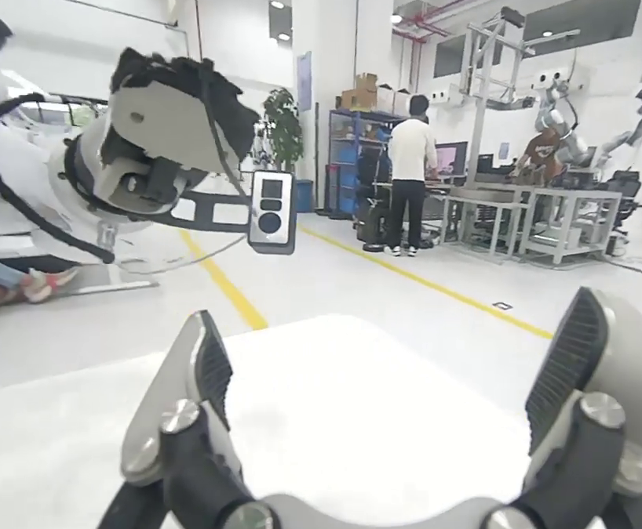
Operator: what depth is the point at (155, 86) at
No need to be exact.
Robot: The point at (155, 86) sits about 18 cm away.
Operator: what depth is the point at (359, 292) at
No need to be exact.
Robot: The point at (359, 292) sits about 270 cm away.
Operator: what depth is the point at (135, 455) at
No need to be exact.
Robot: The point at (135, 455) sits about 8 cm away.
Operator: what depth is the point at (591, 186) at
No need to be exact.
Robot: The point at (591, 186) sits about 319 cm away.
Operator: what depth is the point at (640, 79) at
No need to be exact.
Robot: The point at (640, 79) sits about 457 cm away.
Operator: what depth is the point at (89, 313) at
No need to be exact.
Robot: The point at (89, 313) sits about 235 cm away.
